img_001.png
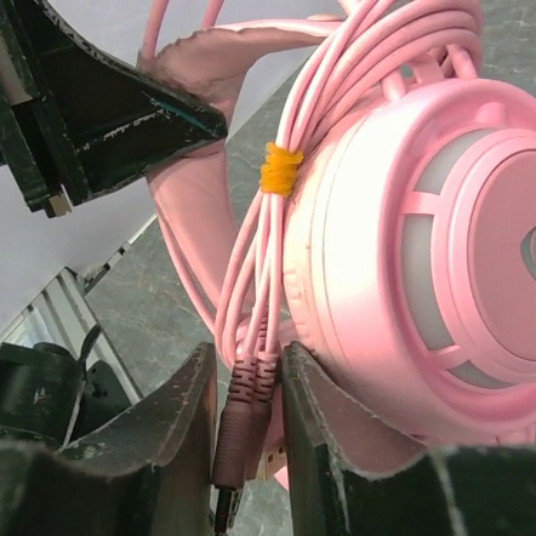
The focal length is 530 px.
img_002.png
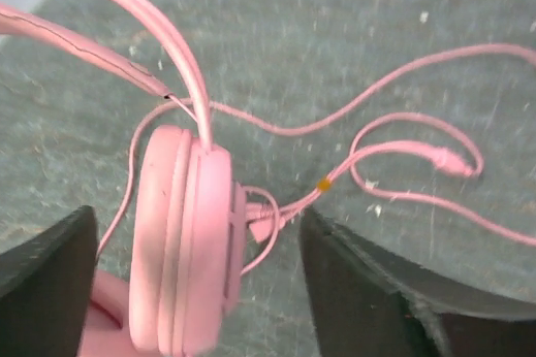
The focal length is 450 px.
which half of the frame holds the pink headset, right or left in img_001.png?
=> right
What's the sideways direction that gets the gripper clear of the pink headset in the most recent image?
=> right
